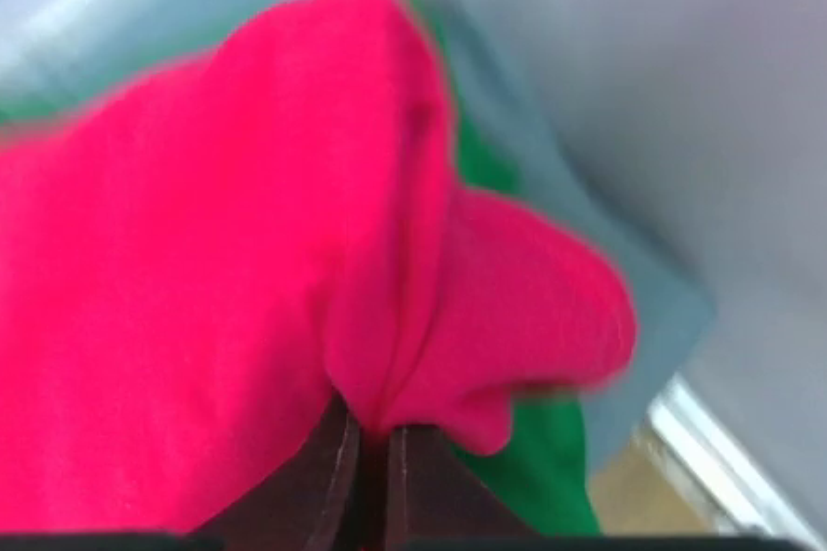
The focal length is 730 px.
Say the depth of the cloth at pixel column 537, row 475.
A: 20.6 cm
B: 11.4 cm
C: 37.2 cm
-> A
Sideways distance, fingertips to the cloth at pixel column 537, row 475?
A: 4.2 cm right
B: 4.2 cm left
-> A
